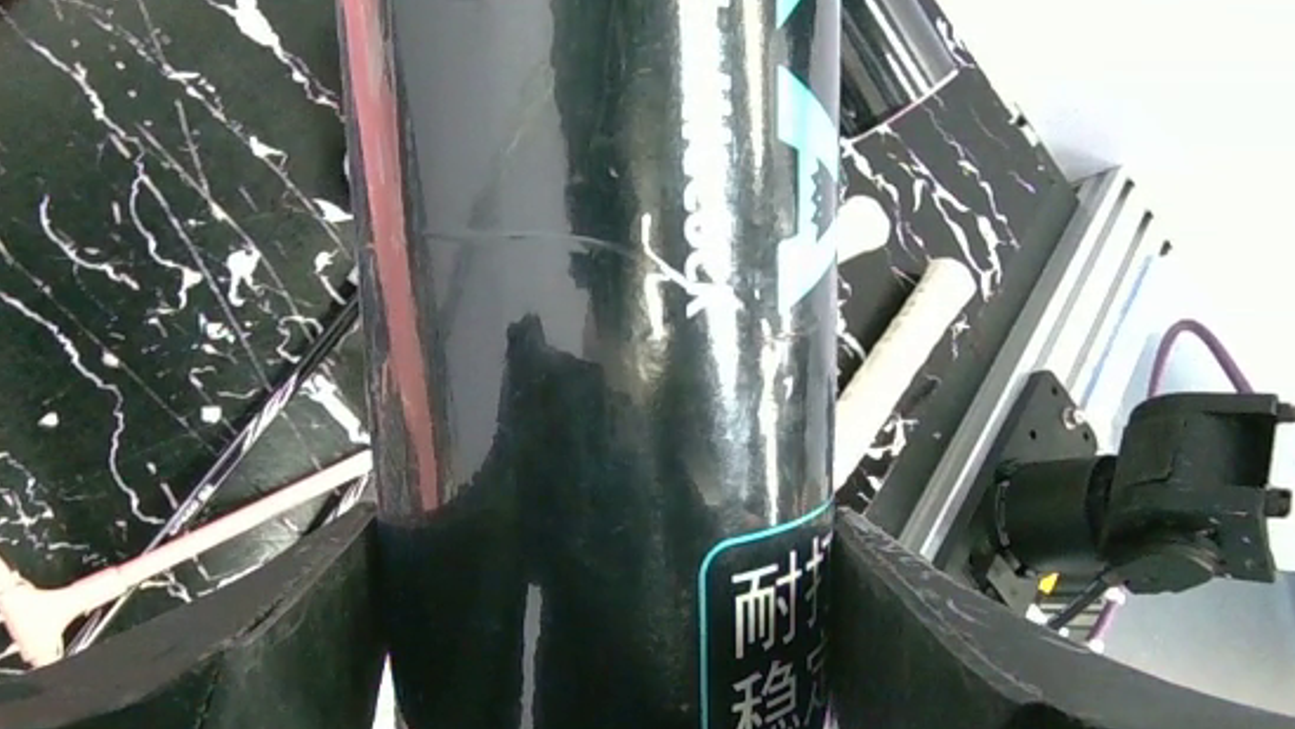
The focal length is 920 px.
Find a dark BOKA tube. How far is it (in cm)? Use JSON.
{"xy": [590, 24], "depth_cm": 9.7}
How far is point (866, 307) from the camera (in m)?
0.509
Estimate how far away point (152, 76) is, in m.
0.327
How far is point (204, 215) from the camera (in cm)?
32.9
